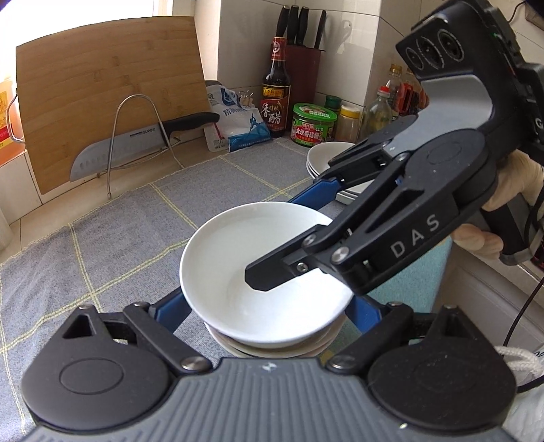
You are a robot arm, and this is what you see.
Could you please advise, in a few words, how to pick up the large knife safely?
By its black handle

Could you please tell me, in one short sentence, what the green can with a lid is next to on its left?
The green can is next to a dark glass bottle on its left.

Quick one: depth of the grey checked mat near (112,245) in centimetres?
28

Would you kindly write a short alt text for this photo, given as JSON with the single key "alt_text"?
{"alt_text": "A black gripper holding a white bowl above a cloth-covered kitchen counter"}

